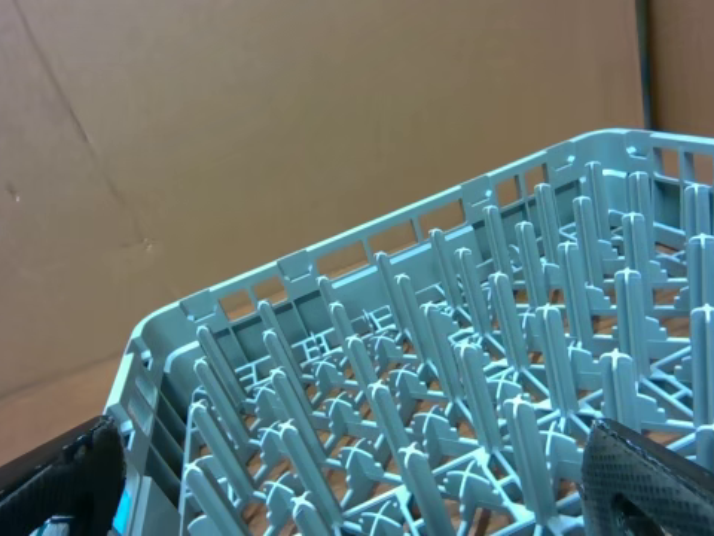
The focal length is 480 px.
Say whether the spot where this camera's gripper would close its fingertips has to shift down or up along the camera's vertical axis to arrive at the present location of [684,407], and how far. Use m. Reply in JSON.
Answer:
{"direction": "down", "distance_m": 0.043}

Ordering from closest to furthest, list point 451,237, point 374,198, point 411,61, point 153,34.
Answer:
1. point 451,237
2. point 153,34
3. point 411,61
4. point 374,198

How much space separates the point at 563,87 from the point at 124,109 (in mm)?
518

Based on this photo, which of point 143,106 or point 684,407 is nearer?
point 684,407

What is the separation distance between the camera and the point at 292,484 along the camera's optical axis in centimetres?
30.1

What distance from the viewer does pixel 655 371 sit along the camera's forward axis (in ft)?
0.96

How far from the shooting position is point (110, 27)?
1.596 feet

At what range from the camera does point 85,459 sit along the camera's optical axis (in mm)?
82

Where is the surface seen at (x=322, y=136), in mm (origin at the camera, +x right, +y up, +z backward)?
(-41, 155, -567)

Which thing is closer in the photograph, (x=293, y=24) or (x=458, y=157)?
(x=293, y=24)

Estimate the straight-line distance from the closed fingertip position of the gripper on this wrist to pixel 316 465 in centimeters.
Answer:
17.9

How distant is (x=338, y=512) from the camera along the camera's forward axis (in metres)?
0.27

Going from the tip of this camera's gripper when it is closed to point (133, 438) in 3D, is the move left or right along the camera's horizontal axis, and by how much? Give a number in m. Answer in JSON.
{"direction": "left", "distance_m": 0.142}

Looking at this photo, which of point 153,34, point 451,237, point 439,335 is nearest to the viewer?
point 439,335

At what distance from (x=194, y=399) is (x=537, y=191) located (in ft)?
1.17

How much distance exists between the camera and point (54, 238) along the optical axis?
55.2 centimetres

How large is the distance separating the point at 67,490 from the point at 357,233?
374mm

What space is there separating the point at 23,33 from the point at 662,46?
71.7 centimetres

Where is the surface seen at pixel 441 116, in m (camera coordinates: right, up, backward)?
(0.102, 0.183, -0.586)

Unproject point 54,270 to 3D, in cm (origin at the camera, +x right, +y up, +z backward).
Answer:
(-36.0, -0.3, -56.5)

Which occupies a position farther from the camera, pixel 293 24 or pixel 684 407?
pixel 293 24

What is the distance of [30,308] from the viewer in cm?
57.7

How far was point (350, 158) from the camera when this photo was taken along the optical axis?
58.3cm

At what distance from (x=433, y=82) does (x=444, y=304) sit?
0.28 meters

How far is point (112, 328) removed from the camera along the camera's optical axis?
60.5 cm

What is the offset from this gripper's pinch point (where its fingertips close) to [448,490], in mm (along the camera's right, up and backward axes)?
(52, -89, -173)

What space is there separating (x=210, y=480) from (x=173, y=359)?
7.84 inches
